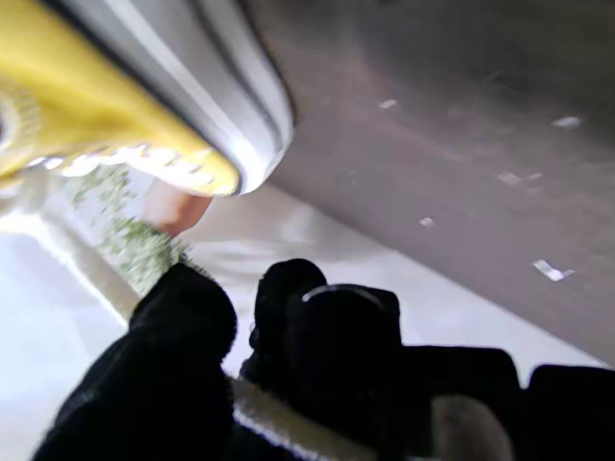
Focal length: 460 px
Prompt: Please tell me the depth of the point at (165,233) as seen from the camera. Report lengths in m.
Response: 0.525

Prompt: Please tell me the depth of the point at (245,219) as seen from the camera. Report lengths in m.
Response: 0.494

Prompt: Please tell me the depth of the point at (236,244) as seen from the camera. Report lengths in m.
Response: 0.492

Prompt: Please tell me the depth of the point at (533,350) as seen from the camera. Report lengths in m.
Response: 0.359

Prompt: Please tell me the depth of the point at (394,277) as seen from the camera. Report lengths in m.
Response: 0.418

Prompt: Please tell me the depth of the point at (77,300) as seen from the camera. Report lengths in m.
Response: 0.538

